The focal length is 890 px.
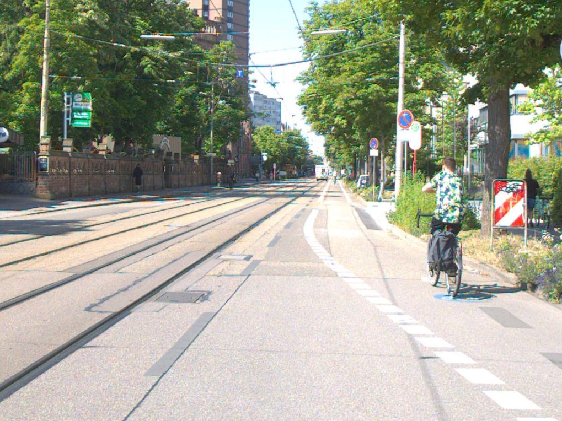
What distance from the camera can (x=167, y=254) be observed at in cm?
1626

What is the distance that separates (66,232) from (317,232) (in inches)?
248

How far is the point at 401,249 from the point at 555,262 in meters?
6.63

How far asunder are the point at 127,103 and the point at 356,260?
47435 mm

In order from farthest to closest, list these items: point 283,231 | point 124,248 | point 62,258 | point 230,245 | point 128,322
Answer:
point 283,231
point 230,245
point 124,248
point 62,258
point 128,322

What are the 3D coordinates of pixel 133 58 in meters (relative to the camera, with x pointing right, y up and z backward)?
(-11.19, 11.05, -66.83)

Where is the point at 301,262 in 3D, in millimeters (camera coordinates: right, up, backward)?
(346, -838, -15116)

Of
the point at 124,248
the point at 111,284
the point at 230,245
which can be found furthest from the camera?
the point at 230,245

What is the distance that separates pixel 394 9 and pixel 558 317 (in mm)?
8328

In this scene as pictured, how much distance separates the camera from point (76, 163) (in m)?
46.3

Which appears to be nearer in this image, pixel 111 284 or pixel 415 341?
pixel 415 341

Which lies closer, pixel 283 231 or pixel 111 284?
pixel 111 284

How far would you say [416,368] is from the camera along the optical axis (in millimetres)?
6952

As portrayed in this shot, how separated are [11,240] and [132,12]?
49.2m

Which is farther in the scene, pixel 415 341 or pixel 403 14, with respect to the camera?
pixel 403 14

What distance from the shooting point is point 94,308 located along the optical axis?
1000 centimetres

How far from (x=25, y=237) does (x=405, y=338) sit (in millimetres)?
13736

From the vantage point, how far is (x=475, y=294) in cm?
1163

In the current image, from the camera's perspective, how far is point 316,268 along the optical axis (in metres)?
14.1

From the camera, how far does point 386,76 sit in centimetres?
5033

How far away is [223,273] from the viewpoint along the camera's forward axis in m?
13.4

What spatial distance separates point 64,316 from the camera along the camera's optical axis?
31.0 feet

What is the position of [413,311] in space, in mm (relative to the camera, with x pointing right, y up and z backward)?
(1447, -1048, -9891)
